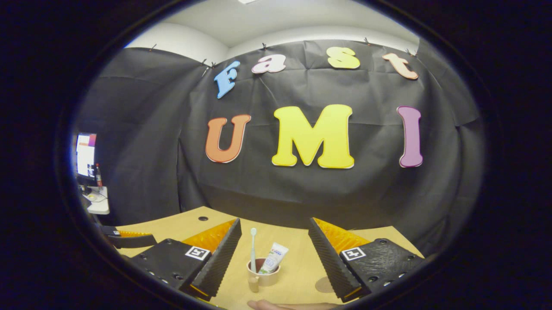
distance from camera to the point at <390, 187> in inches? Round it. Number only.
17

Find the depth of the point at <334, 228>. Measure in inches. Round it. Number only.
4

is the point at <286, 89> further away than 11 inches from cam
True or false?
True

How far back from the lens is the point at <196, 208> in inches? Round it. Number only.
31

